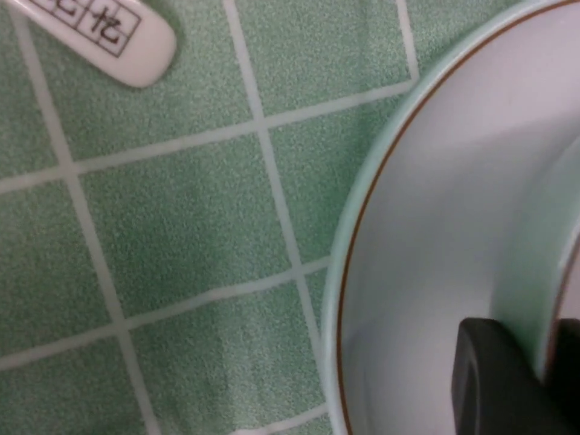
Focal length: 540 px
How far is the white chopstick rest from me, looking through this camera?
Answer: Around 11.4 cm.
